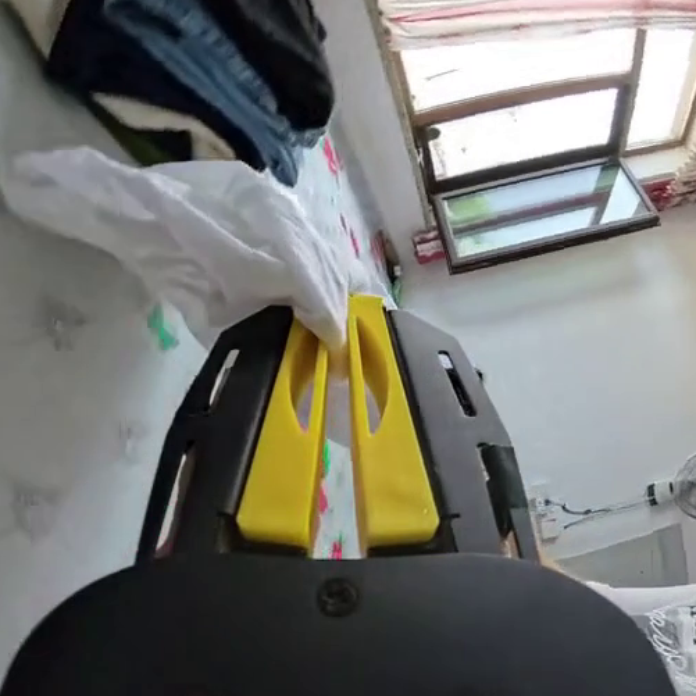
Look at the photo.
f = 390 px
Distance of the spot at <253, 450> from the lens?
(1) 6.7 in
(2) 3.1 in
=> (2)
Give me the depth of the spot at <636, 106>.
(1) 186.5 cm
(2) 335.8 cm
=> (1)
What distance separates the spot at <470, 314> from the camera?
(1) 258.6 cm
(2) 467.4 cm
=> (1)
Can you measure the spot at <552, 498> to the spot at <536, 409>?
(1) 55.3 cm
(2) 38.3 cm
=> (1)
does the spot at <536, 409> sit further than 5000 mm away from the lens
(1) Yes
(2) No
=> (2)
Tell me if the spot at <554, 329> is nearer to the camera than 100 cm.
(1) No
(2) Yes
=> (1)
